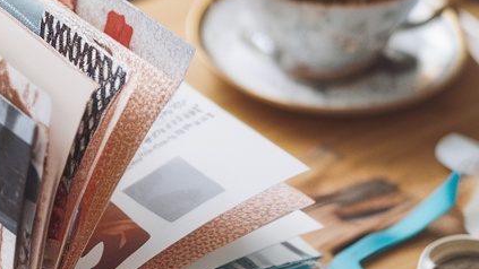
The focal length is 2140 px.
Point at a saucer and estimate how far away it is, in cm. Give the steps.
Location: (349, 97)
Edge pixels: (189, 36), (453, 77)
Span in pixels = √((453 - 189)² + (77 - 36)²) = 267 px
Real span ≈ 14.1 cm
Depth = focal length · real span / span in pixels = 2140 · 14.1 / 267 = 113.0 cm
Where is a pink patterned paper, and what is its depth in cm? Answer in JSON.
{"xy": [193, 251], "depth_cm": 94.1}
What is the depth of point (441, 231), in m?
1.02
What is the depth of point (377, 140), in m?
1.09
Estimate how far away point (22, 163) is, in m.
0.87
